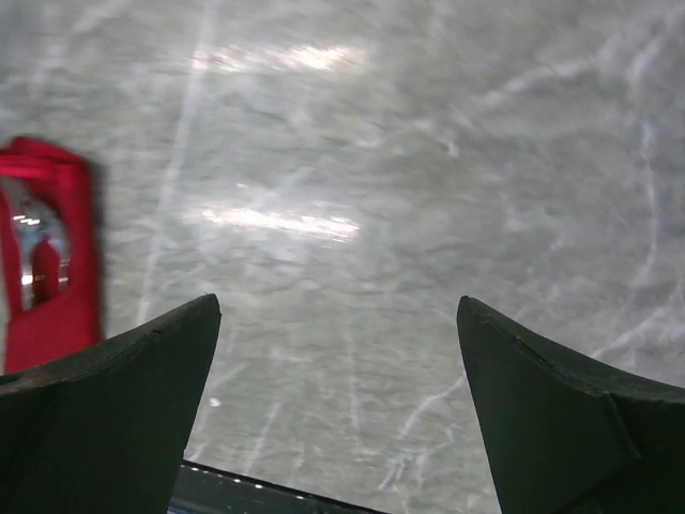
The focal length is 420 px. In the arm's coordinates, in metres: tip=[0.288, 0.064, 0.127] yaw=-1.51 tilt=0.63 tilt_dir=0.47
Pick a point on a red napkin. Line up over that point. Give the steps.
Red napkin: pixel (60, 327)
Spot straight below the gripper: (395, 233)
Gap right in the image ~ -0.257 m
Gap up in the image ~ -0.088 m
Image right, in the arm's axes = (cos(yaw), sin(yaw)) = (cos(-1.51), sin(-1.51)) = (0.061, -0.998)
Image up, in the arm's axes = (-sin(yaw), cos(yaw)) = (0.998, 0.061)
Move = gap right * image right + gap up * image up = -0.257 * (0.061, -0.998) + (-0.088) * (0.998, 0.061) = (-0.104, 0.251) m
Target = tip + move = (0.288, 0.064) + (-0.104, 0.251) = (0.184, 0.315) m
Length of the move = sqrt((-0.104)**2 + 0.251**2) = 0.272 m
Lined up before the move (within 0.02 m)? 0.272 >= 0.02, so no
